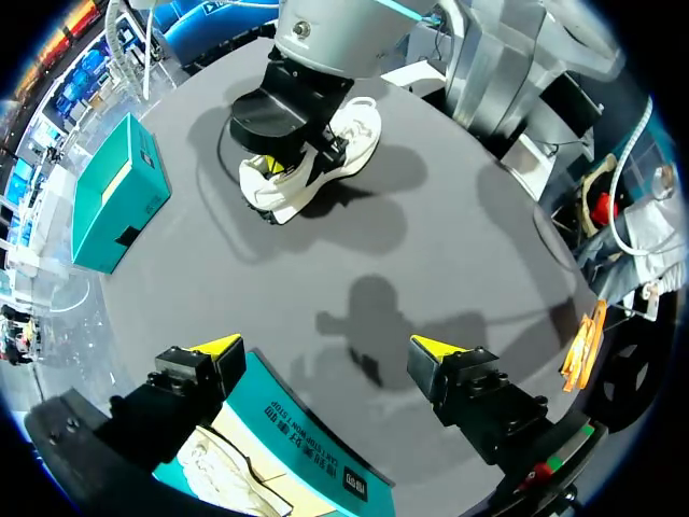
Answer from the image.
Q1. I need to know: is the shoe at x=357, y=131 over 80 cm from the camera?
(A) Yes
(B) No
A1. (B) No

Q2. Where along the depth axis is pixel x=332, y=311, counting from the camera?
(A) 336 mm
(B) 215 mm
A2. (A) 336 mm

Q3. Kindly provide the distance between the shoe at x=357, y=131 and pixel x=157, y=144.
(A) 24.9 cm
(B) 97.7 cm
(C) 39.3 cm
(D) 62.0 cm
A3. (D) 62.0 cm

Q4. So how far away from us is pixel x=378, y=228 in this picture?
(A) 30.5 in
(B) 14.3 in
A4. (B) 14.3 in

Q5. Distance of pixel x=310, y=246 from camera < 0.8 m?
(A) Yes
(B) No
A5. (A) Yes

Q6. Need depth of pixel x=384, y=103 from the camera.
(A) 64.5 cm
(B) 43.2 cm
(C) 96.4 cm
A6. (B) 43.2 cm

